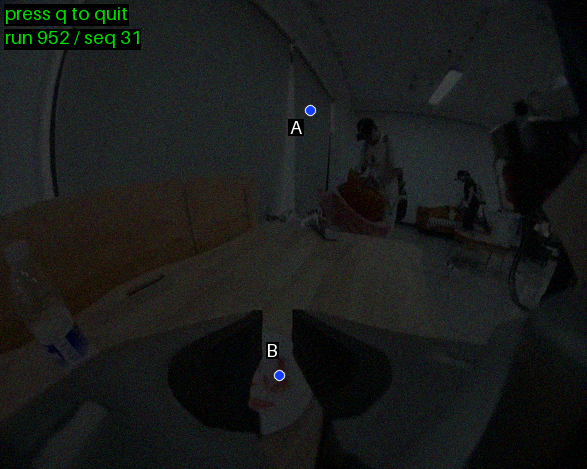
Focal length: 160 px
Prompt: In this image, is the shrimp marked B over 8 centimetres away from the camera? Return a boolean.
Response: true

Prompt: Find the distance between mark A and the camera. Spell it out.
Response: one hundred ninety-seven centimetres

